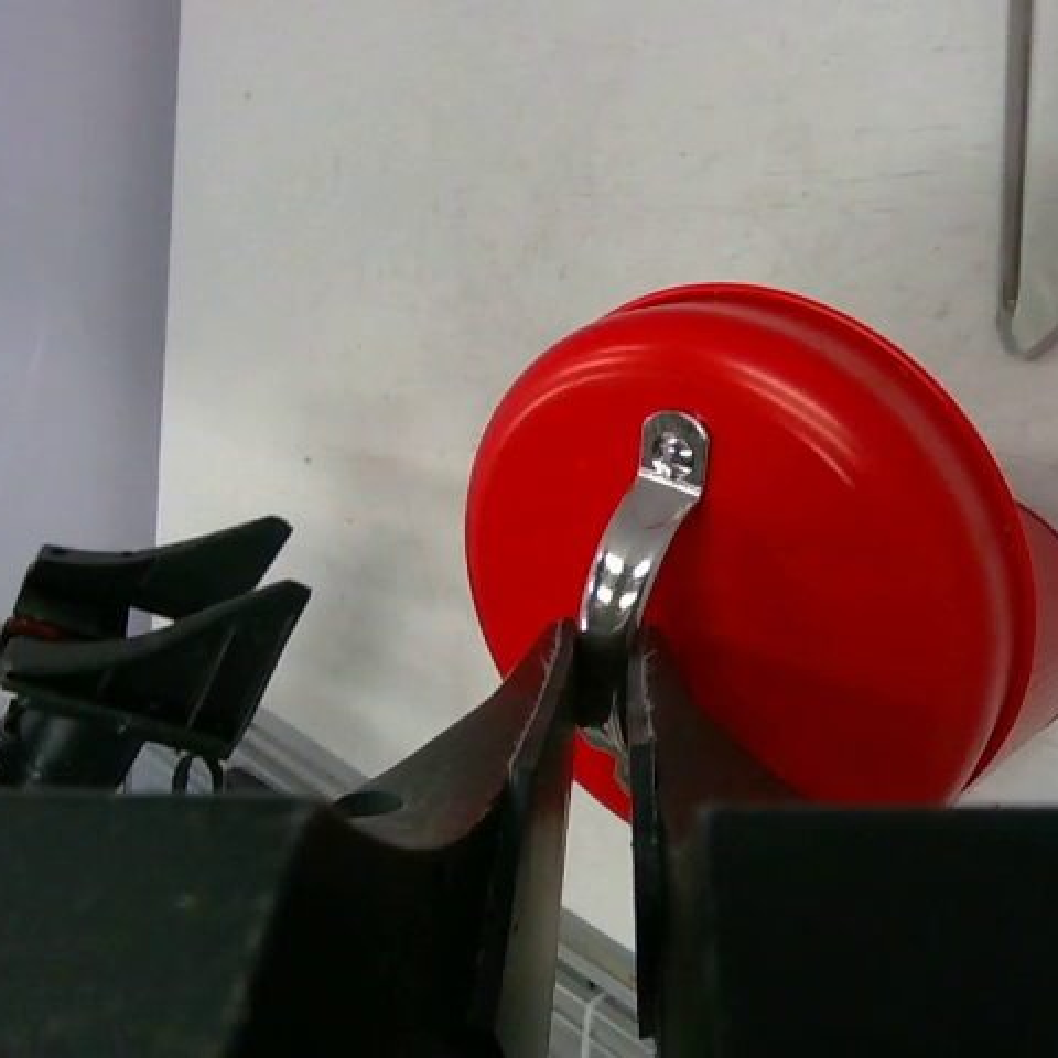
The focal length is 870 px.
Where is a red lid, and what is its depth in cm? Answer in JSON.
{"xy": [843, 605], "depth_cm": 13.2}
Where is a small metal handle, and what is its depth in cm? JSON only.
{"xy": [671, 479], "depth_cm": 13.7}
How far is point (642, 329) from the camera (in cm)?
13.8
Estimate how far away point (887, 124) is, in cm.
35.3
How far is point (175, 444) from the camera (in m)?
0.776
